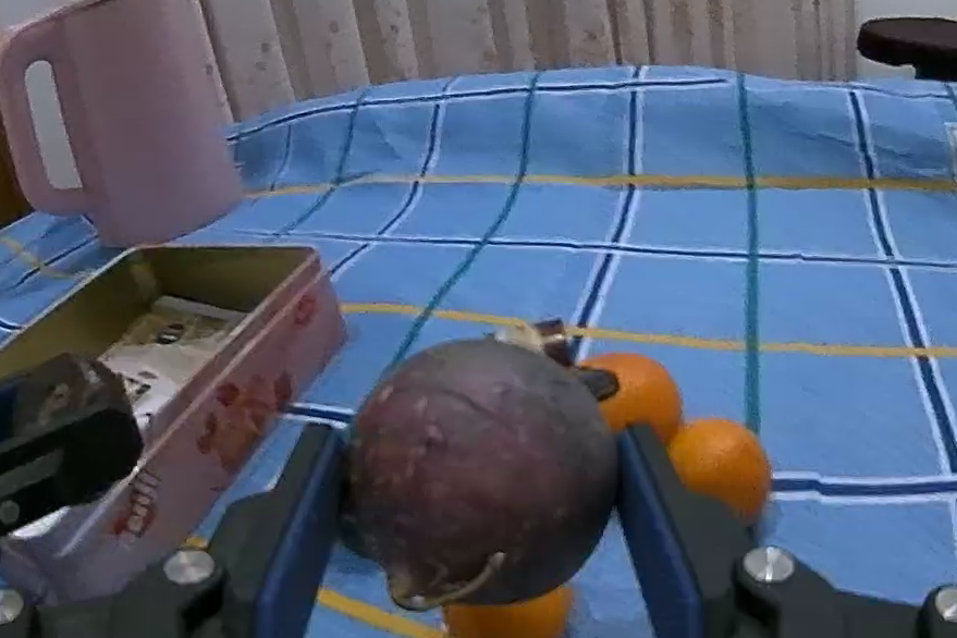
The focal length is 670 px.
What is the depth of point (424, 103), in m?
0.518
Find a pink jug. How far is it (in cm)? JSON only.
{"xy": [127, 53], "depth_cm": 45.0}
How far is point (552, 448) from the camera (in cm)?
9.9
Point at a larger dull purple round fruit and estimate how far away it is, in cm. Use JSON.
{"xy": [479, 451], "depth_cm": 9.8}
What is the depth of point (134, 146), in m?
0.478
